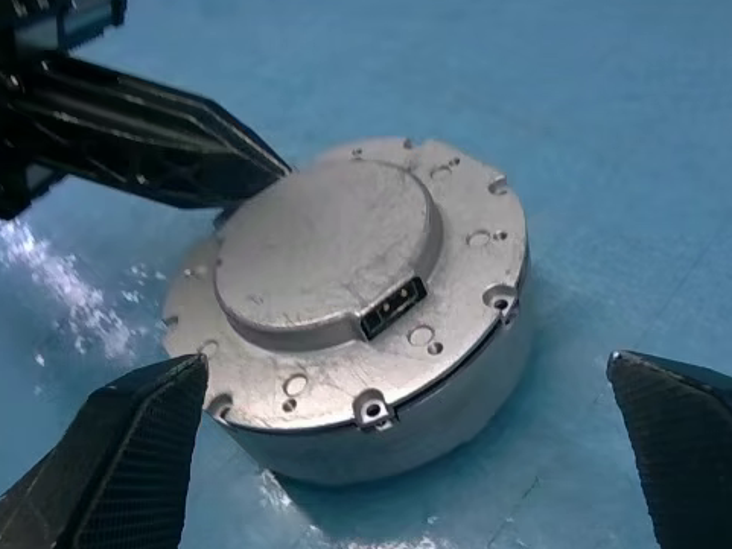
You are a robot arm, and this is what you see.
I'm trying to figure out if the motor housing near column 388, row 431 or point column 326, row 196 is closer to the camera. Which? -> The motor housing near column 388, row 431.
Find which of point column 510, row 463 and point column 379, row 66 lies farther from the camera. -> Point column 379, row 66.
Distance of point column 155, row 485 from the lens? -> 3.0 in.
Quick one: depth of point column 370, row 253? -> 5.4 in.
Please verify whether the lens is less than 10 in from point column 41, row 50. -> Yes.
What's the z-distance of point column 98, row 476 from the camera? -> 2.5 in.
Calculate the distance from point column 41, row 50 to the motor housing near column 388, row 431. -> 4.9 in.
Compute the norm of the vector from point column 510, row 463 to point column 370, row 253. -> 2.5 in.
